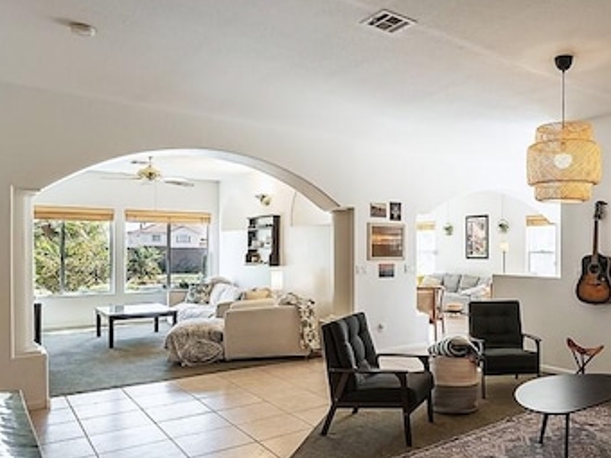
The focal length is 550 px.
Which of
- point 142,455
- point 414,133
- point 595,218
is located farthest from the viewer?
point 414,133

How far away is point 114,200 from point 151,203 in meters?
0.63

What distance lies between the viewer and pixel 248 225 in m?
10.1

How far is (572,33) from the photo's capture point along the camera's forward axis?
3.12 m

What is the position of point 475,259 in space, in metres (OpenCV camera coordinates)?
(3.67, 0.65, 11.28)

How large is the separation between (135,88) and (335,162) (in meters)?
2.33

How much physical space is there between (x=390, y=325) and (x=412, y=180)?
192 cm

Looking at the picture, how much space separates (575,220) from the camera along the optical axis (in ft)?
16.9

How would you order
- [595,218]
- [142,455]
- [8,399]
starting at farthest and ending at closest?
1. [595,218]
2. [142,455]
3. [8,399]

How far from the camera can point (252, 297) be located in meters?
7.66

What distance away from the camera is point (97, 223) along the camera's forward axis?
10700mm

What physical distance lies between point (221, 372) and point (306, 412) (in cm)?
189

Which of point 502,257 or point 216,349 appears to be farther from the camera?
point 502,257

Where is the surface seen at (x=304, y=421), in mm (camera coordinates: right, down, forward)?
(13, 1525, 4339)

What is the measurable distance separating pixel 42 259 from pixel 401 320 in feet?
21.6

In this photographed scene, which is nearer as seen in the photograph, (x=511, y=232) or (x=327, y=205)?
(x=327, y=205)

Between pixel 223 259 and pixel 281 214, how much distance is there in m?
2.59

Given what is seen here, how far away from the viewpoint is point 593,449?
327cm

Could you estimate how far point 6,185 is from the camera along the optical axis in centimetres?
501

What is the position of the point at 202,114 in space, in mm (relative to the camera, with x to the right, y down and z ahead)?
(-943, -1103, 5610)

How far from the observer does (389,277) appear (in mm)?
6895

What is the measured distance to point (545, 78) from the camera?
3.96m

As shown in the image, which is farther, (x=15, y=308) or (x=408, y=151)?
(x=408, y=151)
